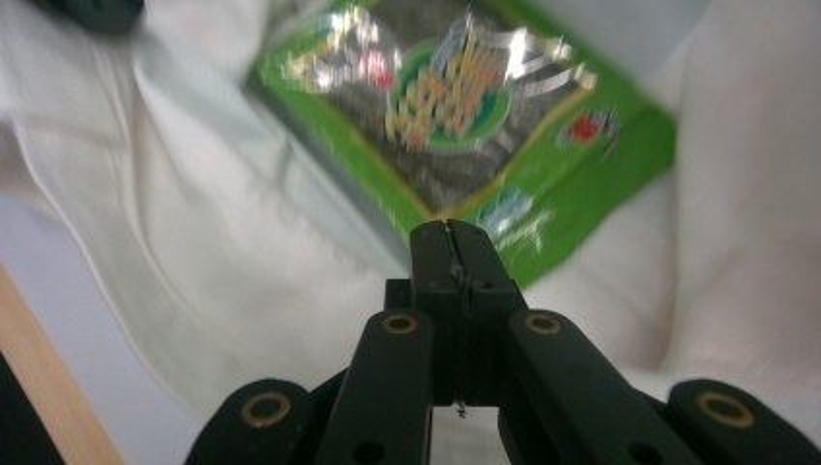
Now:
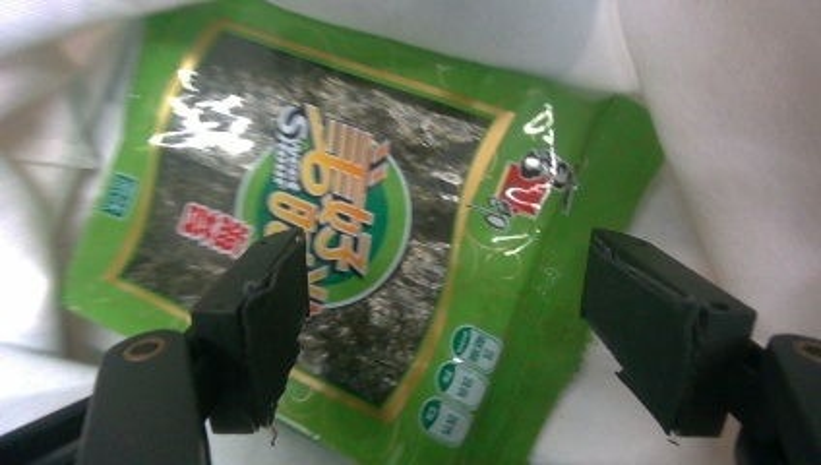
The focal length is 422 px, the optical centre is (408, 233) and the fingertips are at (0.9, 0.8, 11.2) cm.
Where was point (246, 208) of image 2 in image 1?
[403, 68]
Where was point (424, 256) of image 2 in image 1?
[504, 143]
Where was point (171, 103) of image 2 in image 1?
out of view
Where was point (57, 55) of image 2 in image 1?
out of view
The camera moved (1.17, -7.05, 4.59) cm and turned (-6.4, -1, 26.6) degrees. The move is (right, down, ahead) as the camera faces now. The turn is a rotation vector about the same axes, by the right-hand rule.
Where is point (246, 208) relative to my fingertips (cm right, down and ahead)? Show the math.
Match in image 1: (403, 68)
Lens distortion: small
With the camera's turn undone = (403, 68) rotated by (6.4, 1, -26.6) degrees = (322, 32)
Disparity in y = 32 - 208 = -176 px
Pixels from centre = 32 - 233 = -201 px
Depth = (focal length · move down - pixels from centre · move ahead) / disparity = (422 · (-7.05) - (-201) · 4.59) / (-176) = (-2975.1 - (-922.59)) / (-176) = -2052.51 / (-176) = 11.7 cm
Right of the camera = (x - centre x) · depth / focal length = (246 - 408) · 11.7 / 422 = -4.5 cm
Down from the camera = (y - centre y) · depth / focal length = (208 - 233) · 11.7 / 422 = -0.7 cm
From the fingertips = (right, down, depth) - fingertips = (-4.5, -0.7, 11.7) - (0.9, 0.8, 11.2) = (-5.4, -1.5, 0.5) cm
Between the fingers? no
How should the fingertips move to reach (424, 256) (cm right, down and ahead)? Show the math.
Match in image 1: (504, 143)
Lens distortion: small
With the camera's turn undone = (504, 143) rotated by (6.4, 1, -26.6) degrees = (452, 57)
Disparity in y = 57 - 256 = -199 px
Pixels from centre = 57 - 233 = -176 px
Depth = (focal length · move down - pixels from centre · move ahead) / disparity = (422 · (-7.05) - (-176) · 4.59) / (-199) = (-2975.1 - (-807.84)) / (-199) = -2167.26 / (-199) = 10.9 cm
Right of the camera = (x - centre x) · depth / focal length = (424 - 408) · 10.9 / 422 = 0.4 cm
Down from the camera = (y - centre y) · depth / focal length = (256 - 233) · 10.9 / 422 = 0.6 cm
From the fingertips = (right, down, depth) - fingertips = (0.4, 0.6, 10.9) - (0.9, 0.8, 11.2) = (-0.5, -0.2, -0.3) cm
Between the fingers? yes
